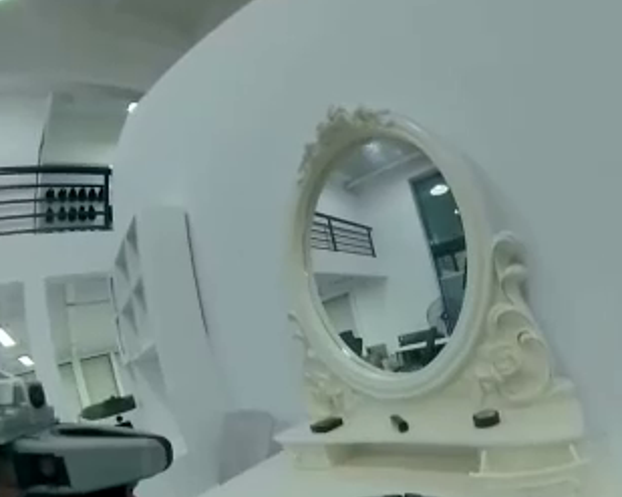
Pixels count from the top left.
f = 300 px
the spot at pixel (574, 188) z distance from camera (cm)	42
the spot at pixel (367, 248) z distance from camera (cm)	75
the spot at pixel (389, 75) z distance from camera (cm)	73
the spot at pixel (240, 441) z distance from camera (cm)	104
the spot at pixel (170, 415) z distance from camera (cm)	154
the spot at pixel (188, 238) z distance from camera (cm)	163
